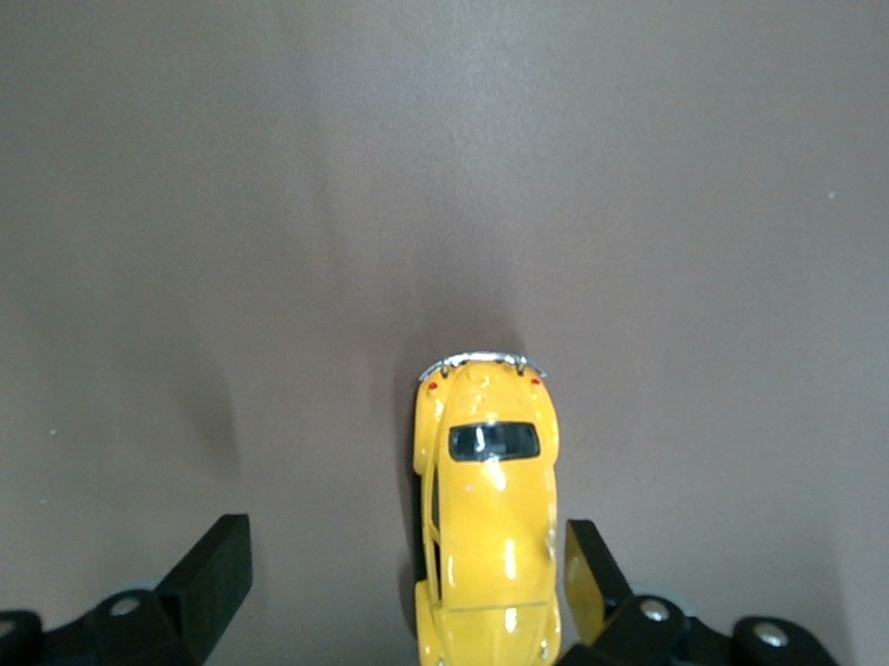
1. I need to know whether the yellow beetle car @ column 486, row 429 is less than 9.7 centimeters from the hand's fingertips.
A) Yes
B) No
A)
